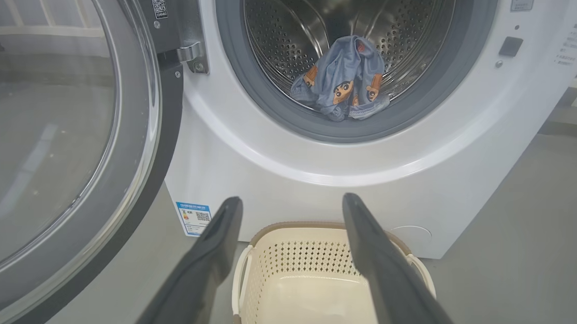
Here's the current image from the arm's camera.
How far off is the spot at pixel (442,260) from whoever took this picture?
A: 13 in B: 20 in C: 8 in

B

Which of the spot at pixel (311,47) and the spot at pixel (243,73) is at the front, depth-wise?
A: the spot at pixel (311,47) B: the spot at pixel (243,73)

B

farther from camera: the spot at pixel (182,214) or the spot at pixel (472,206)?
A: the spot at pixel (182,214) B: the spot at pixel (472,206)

A

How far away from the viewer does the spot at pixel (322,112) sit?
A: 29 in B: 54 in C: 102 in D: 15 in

D

